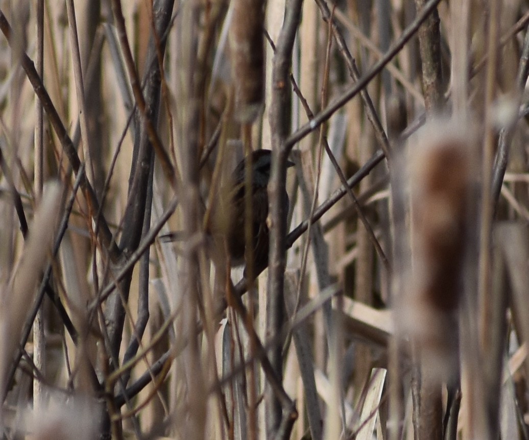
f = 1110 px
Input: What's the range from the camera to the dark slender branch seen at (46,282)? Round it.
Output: approximately 85cm
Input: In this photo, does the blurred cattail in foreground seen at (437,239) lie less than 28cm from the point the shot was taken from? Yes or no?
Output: no
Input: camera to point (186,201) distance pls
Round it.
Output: approximately 67cm
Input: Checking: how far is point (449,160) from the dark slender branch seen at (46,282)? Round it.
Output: approximately 38cm
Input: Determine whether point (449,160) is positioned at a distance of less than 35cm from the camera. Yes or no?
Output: no
